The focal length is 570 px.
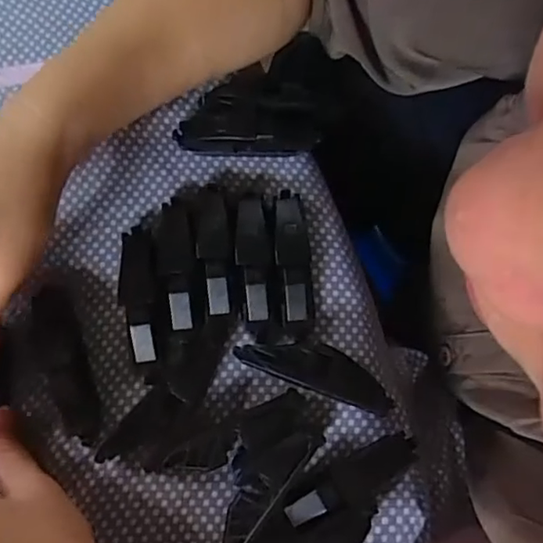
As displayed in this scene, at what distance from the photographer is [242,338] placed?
0.985 ft

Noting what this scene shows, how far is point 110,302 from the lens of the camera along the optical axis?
0.999ft

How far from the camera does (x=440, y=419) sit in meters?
0.364

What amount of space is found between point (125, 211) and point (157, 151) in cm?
4.0

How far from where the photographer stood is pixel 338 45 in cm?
32.5

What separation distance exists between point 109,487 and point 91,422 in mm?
33

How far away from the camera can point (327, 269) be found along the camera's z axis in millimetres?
310

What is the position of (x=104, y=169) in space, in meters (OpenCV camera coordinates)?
(-0.094, -0.058, 0.321)

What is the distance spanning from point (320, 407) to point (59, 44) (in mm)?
262

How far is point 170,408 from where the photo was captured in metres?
0.276

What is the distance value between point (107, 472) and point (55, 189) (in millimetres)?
139

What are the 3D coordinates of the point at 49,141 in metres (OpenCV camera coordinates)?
(-0.097, -0.057, 0.250)

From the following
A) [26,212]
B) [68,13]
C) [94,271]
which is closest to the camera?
[26,212]

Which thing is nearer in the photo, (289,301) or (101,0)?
(289,301)

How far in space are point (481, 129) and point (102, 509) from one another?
0.279 metres

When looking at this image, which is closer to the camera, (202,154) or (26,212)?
(26,212)

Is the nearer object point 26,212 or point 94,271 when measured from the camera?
point 26,212

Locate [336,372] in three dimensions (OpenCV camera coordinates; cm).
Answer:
(3.2, 4.9, 28.0)

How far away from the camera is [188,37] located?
29.3cm

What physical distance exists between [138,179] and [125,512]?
17.5cm

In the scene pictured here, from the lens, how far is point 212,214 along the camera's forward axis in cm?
29.4

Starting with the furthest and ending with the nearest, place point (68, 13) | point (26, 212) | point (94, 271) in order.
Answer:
point (68, 13) → point (94, 271) → point (26, 212)

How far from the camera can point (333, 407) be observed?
0.959 ft
